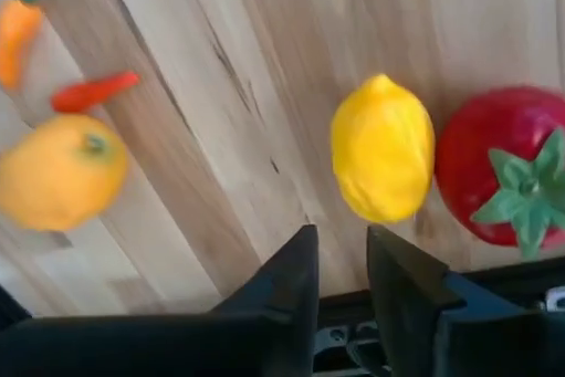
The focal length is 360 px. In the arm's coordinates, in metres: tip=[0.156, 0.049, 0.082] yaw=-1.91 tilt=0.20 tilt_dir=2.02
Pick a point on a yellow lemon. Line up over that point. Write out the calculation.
Yellow lemon: pixel (383, 147)
Going straight down, the gripper lands at: (357, 164)
Gap right in the image ≈ 0.010 m
Gap up in the image ≈ 0.008 m
Image right, in the arm's axes = (cos(yaw), sin(yaw)) = (cos(-1.91), sin(-1.91)) = (-0.333, -0.943)
Image up, in the arm's axes = (-sin(yaw), cos(yaw)) = (0.943, -0.333)
Move = gap right × image right + gap up × image up = 0.010 × (-0.333, -0.943) + 0.008 × (0.943, -0.333) = (0.004, -0.012) m
Goal = tip + move = (0.156, 0.049) + (0.004, -0.012) = (0.160, 0.037) m
Length of the move = √(0.004² + (-0.012)²) = 0.013 m
Already lined up (within 0.02 m)? 0.013 < 0.02, so yes
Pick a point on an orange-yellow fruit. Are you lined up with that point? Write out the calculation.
Orange-yellow fruit: pixel (59, 171)
Going straight down, the gripper lands at: (357, 164)
Gap right in the image ≈ -0.140 m
Gap up in the image ≈ -0.011 m
Image right, in the arm's axes = (cos(yaw), sin(yaw)) = (cos(-1.91), sin(-1.91)) = (-0.333, -0.943)
Image up, in the arm's axes = (-sin(yaw), cos(yaw)) = (0.943, -0.333)
Move = gap right × image right + gap up × image up = -0.140 × (-0.333, -0.943) + (-0.011) × (0.943, -0.333) = (0.036, 0.136) m
Goal = tip + move = (0.156, 0.049) + (0.036, 0.136) = (0.192, 0.185) m
Length of the move = √(0.036² + 0.136²) = 0.141 m
Lined up (within 0.02 m)? 0.141 ≥ 0.02, so no
